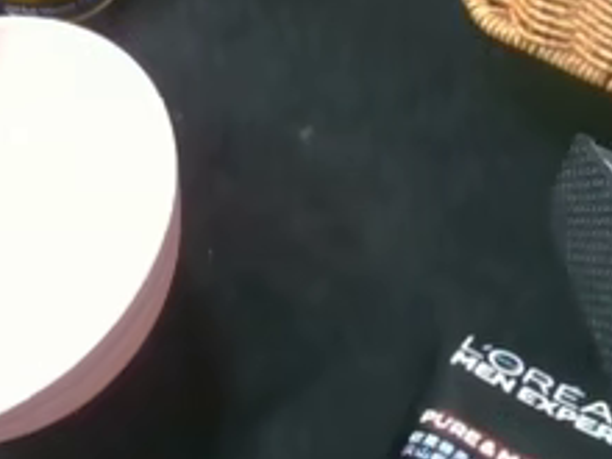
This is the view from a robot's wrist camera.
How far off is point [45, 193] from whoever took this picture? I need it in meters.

0.329 meters

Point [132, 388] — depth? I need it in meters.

0.307 meters

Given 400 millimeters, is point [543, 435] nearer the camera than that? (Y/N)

Y

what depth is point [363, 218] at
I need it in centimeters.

33.1 centimeters

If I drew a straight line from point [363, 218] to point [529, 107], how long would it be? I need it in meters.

0.075 meters

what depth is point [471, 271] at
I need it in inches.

12.4 inches

